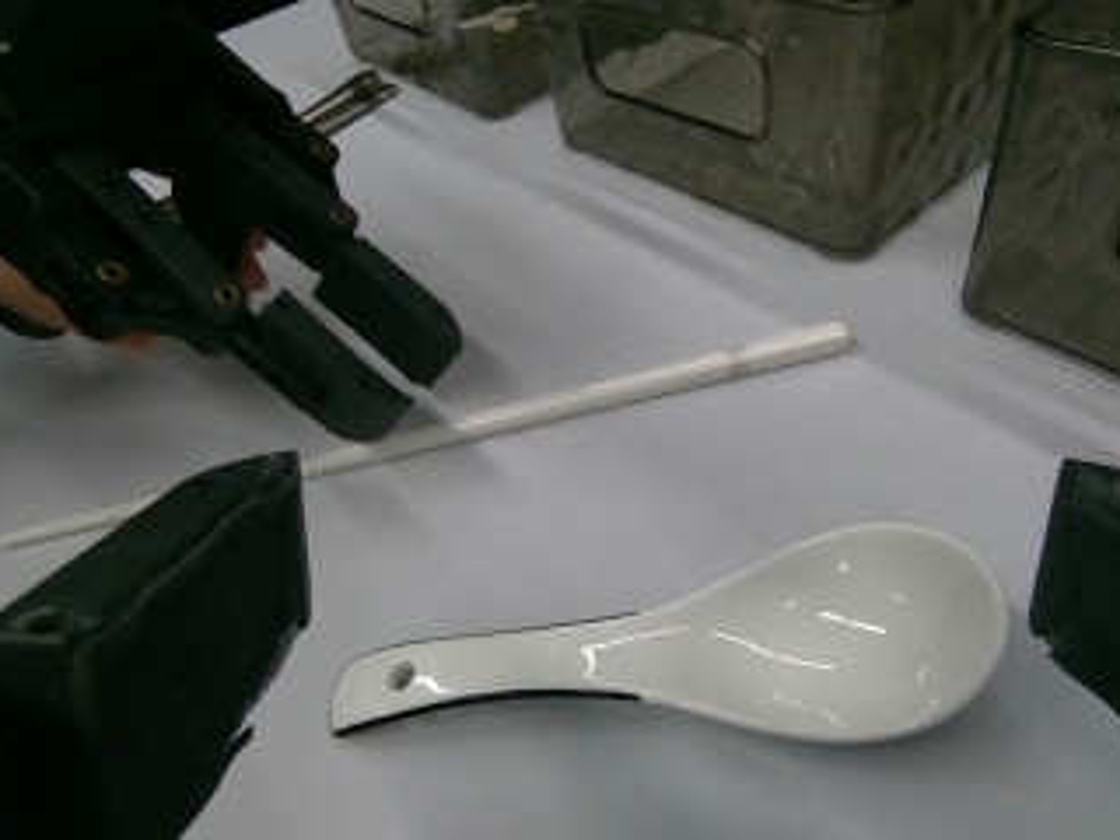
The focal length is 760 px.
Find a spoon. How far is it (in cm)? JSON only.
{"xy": [796, 645], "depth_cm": 14.6}
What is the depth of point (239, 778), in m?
0.159
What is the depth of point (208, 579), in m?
0.067
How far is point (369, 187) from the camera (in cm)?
32.8
